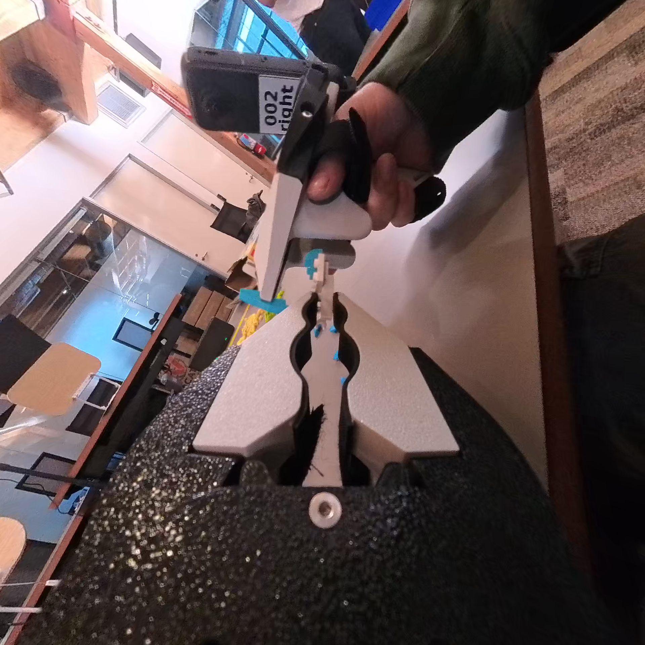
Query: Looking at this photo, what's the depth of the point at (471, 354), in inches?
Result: Maybe 5.4 inches.
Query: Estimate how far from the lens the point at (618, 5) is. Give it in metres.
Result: About 0.163 metres from the camera.
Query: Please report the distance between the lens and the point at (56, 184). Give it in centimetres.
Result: Estimated at 330.5 centimetres.
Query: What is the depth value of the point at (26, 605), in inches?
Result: About 45.4 inches from the camera.
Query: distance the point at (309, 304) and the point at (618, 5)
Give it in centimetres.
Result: It comes to 26.4 centimetres.
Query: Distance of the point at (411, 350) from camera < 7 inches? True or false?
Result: true
